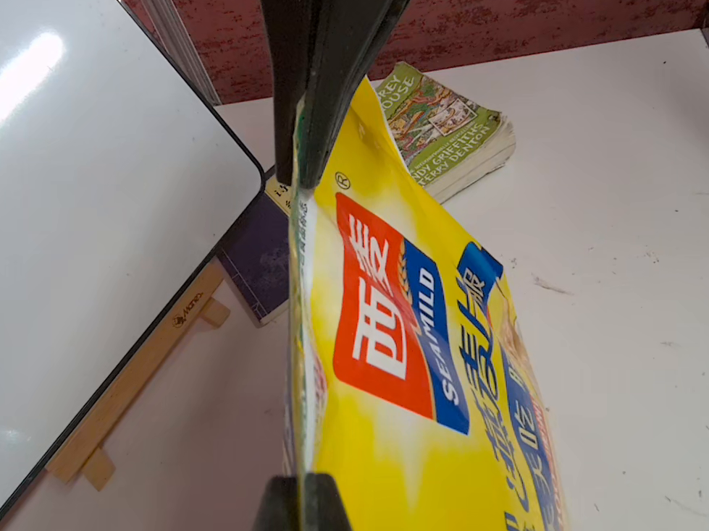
In the left-right direction, the wooden easel is displaced from the claw by 162 mm to the left.
To be level with the wooden easel, the gripper must still advance 187 mm.
